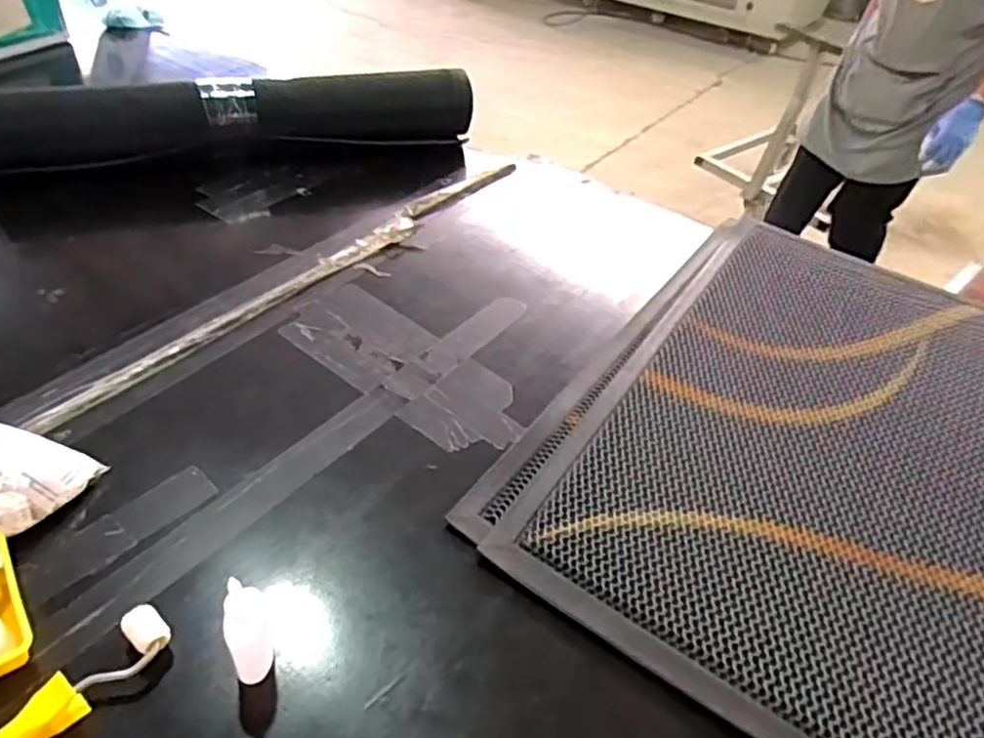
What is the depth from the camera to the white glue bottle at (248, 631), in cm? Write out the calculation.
Edge pixels: (236, 577), (248, 685)
Physical span across the line of sight ≈ 7.7 cm
Span in pixels = √((248 − 236)² + (685 − 577)²) = 109 px
Focal length ≈ 660 px
Depth = focal length × physical span / span in pixels = 660 × 7.7 / 109 = 46.6 cm
